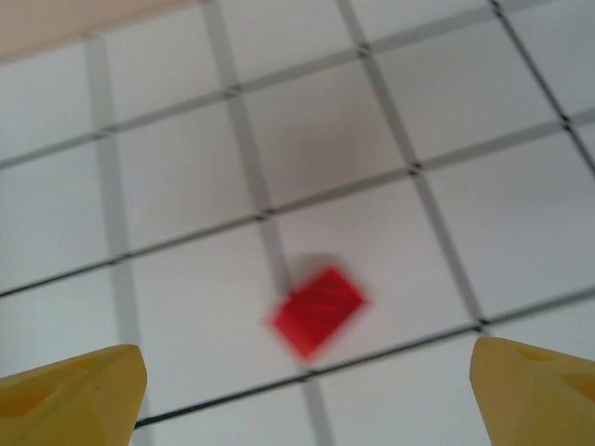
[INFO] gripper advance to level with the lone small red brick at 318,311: 8.3 centimetres
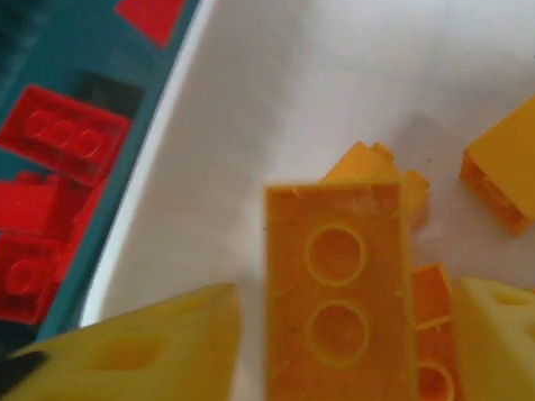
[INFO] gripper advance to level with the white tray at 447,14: 14.0 centimetres
